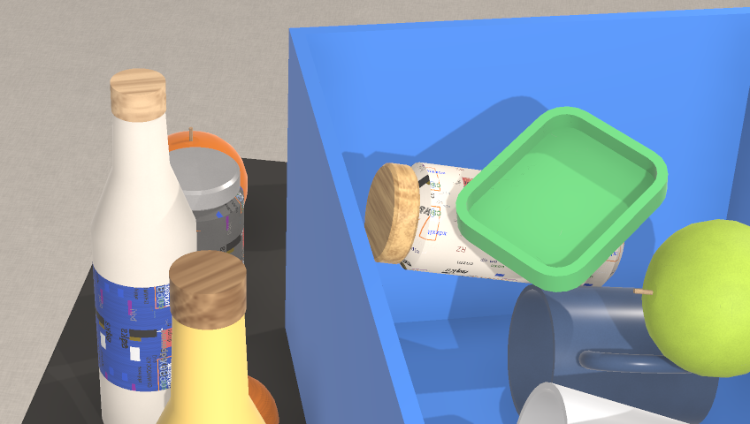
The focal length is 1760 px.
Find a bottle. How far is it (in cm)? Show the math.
Location: (137, 253)
Endpoints: (92, 248), (196, 243)
Size in the image = √((196 − 92)² + (248 − 243)²) = 104 px
Physical size ≈ 5.9 cm
Distance = focal length × physical size ÷ size in the image = 1760 × 5.9 ÷ 104 = 99.8 cm
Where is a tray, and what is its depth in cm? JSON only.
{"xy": [562, 198], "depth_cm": 97.8}
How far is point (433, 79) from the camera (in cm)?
106.4
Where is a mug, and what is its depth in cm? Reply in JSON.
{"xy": [599, 352], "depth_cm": 95.7}
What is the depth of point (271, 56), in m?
3.426
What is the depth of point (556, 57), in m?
1.070
